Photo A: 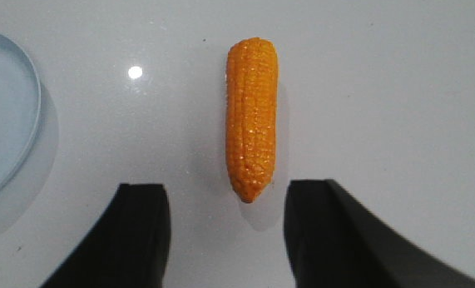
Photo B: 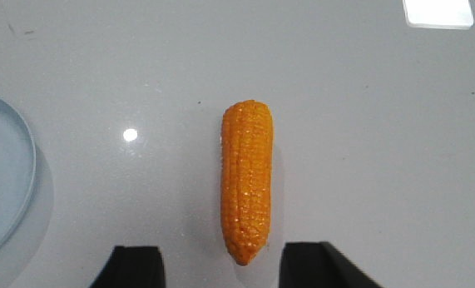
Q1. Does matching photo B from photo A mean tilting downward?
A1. No.

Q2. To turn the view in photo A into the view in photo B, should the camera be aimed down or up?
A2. Up.

